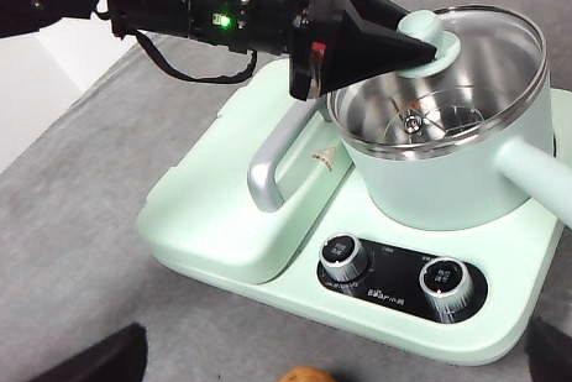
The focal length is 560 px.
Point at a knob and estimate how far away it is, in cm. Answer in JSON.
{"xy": [344, 256], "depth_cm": 41.2}
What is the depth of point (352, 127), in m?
0.407
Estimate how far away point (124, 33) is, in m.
0.346
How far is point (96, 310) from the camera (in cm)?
58.4
